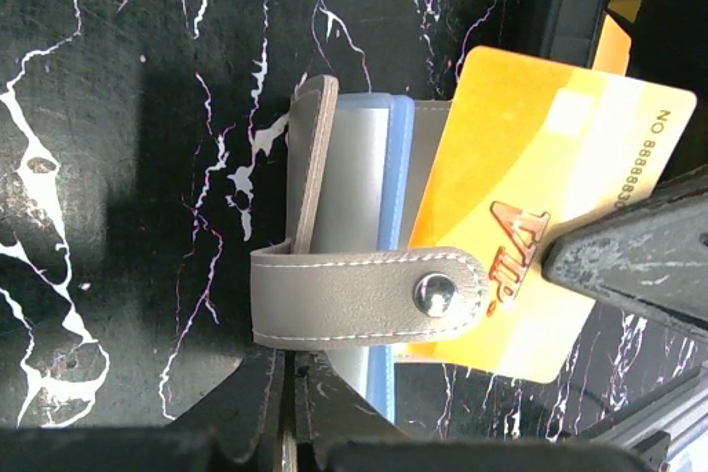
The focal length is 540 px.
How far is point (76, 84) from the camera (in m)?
0.150
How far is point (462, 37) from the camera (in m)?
0.245
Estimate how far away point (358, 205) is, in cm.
13.7
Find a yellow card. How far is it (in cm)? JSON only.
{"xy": [551, 146], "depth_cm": 13.0}
